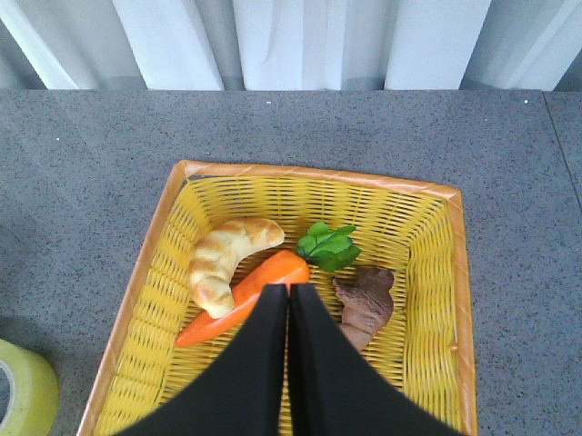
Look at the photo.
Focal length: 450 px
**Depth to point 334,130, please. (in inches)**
21.7 inches

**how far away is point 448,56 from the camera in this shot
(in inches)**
20.7 inches

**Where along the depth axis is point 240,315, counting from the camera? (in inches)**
16.1 inches

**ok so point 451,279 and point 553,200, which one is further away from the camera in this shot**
point 553,200

